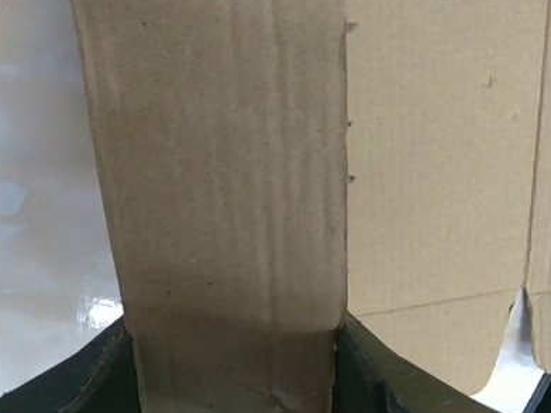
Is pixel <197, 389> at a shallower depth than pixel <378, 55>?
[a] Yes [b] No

[a]

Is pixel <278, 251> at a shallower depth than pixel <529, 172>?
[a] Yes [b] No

[a]

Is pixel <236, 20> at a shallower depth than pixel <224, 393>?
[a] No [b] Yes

[b]

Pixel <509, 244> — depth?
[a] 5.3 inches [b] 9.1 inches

[b]

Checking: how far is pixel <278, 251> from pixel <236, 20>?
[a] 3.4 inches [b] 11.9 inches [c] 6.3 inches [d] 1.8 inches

[d]

